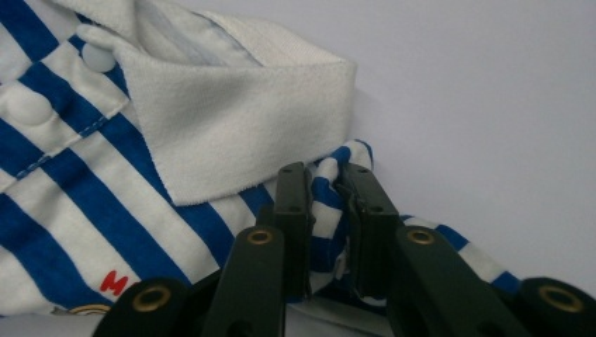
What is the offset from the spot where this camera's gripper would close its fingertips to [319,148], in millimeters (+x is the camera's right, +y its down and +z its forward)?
(0, -15, 8)

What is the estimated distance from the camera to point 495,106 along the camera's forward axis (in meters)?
0.144

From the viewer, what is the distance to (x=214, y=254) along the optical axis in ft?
0.343

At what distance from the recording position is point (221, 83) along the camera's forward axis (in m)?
0.109

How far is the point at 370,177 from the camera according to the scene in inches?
3.63

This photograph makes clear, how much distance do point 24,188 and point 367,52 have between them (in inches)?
5.95

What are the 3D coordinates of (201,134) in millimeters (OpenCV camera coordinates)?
(-35, -13, 113)

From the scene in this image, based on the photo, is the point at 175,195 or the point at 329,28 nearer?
the point at 175,195

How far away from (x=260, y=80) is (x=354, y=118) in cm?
4.1

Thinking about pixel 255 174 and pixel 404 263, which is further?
pixel 255 174

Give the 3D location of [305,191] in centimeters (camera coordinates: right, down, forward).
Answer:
(0.2, 0.7, 8.7)

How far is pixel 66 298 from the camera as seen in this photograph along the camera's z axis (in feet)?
0.298

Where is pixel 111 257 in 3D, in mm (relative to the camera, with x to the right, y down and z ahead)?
(-59, 28, 96)

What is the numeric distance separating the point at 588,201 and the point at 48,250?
200 mm

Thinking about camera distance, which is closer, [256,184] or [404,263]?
[404,263]

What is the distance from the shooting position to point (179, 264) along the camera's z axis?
0.097 meters

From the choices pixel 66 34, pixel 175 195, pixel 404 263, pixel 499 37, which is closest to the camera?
pixel 404 263

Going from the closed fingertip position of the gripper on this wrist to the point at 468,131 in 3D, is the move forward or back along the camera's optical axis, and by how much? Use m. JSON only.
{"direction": "forward", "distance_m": 0.024}

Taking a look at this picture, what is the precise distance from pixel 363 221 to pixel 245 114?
6.2 cm

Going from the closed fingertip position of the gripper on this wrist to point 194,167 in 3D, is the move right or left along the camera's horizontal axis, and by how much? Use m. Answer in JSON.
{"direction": "left", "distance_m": 0.046}

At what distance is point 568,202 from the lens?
0.124 metres

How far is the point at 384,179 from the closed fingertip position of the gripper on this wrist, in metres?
0.029

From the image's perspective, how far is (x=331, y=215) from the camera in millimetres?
87

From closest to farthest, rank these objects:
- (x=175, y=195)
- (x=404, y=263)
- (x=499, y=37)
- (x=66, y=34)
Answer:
(x=404, y=263) → (x=175, y=195) → (x=66, y=34) → (x=499, y=37)

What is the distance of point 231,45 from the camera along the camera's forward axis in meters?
0.137

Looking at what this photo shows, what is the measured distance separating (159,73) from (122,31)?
0.046 meters

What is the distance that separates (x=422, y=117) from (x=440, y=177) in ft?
0.099
